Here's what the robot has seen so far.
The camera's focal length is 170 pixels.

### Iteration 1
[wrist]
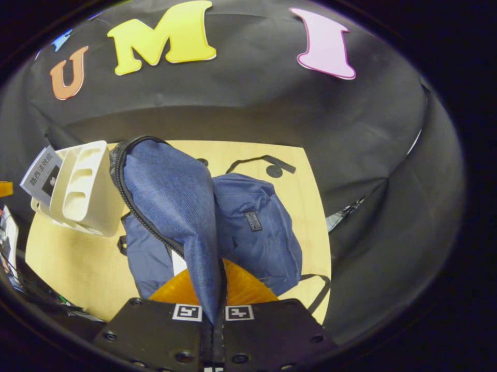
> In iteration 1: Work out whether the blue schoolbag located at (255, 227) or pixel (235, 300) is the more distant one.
the blue schoolbag located at (255, 227)
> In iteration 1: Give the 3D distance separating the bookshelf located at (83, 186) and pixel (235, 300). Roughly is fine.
around 18 inches

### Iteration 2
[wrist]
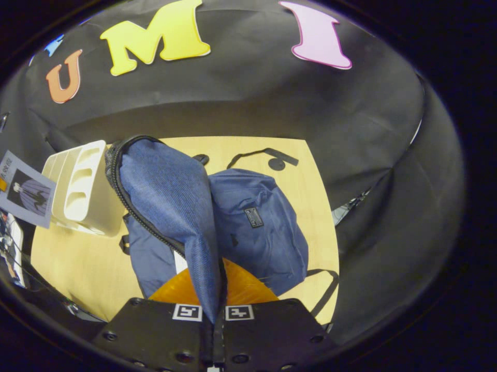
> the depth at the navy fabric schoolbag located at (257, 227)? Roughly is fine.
around 14 inches
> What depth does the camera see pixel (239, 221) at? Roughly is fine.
around 14 inches
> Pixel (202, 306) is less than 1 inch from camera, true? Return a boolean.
false
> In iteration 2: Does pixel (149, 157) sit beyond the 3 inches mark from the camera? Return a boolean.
true
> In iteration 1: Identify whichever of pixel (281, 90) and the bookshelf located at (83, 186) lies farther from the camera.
pixel (281, 90)
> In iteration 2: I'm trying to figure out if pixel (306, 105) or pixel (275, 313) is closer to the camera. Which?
pixel (275, 313)
